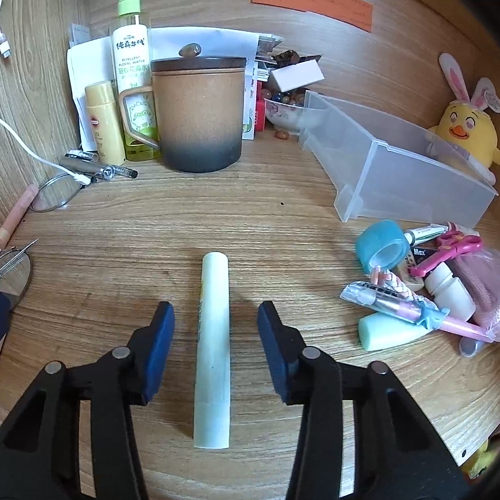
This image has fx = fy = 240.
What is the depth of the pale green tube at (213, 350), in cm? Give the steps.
Real size: about 1.6 cm
Opposite edges: (196, 350), (230, 351)
Size in pixels = sqrt((230 - 196)^2 + (351 - 350)^2) = 34 px
Distance from the camera = focal length * real size / size in pixels = 240 * 1.6 / 34 = 11.3 cm
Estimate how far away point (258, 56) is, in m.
0.204
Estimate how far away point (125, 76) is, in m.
0.172
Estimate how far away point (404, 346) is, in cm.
10.5
